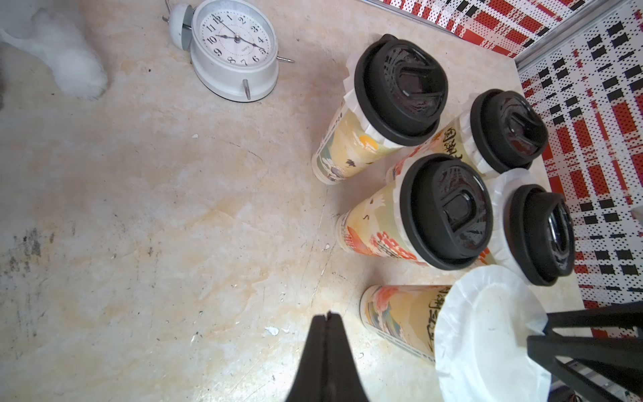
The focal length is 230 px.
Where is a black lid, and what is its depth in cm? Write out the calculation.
Pixel: (445, 203)
Opposite edges: (439, 154), (453, 269)
Span in pixels = sqrt((453 - 439)^2 + (269 - 154)^2) = 116 px
Real span: about 8.7 cm
Distance = focal length * real span / span in pixels = 230 * 8.7 / 116 = 17.2 cm
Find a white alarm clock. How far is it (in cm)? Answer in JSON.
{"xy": [226, 32], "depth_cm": 29.2}
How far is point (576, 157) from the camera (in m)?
0.585
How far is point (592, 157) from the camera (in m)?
0.560
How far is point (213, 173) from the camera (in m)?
0.288
